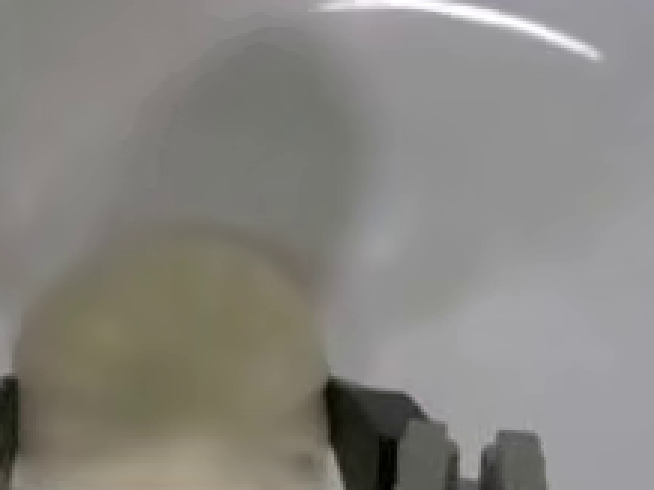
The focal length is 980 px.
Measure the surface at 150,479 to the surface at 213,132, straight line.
9.0 cm

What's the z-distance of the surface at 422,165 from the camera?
26.9 cm

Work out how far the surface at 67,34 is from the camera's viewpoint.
23.8 cm

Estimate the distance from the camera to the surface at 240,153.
26.0 cm

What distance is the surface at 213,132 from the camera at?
25.8 cm

